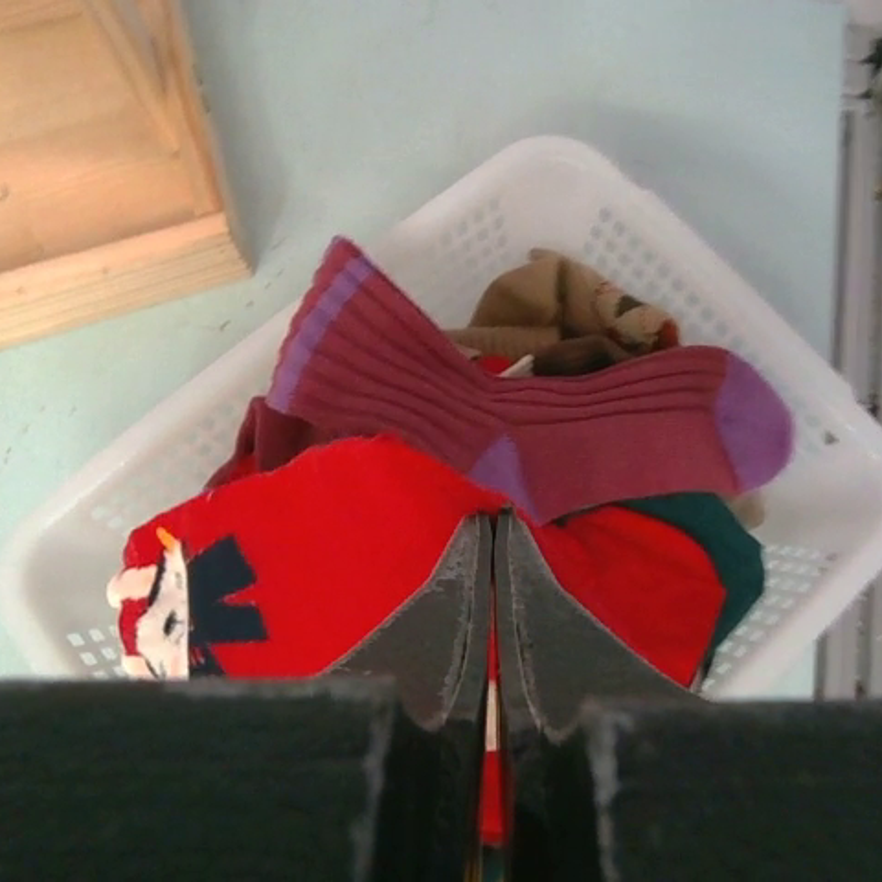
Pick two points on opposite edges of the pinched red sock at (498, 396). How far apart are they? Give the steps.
Actual size ≈ 23.7 cm
Endpoints: (288, 335), (772, 476)
Apparent size = √((772 - 288)² + (476 - 335)²) = 504 px
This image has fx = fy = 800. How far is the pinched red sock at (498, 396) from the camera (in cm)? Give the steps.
Depth = focal length × actual size / apparent size = 800 × 23.7 / 504 = 37.6 cm
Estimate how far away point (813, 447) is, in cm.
38.3
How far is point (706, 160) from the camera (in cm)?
51.5
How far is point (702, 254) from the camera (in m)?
0.381
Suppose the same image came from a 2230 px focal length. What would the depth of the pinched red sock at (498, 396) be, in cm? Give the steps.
Depth = focal length × actual size / apparent size = 2230 × 23.7 / 504 = 104.9 cm
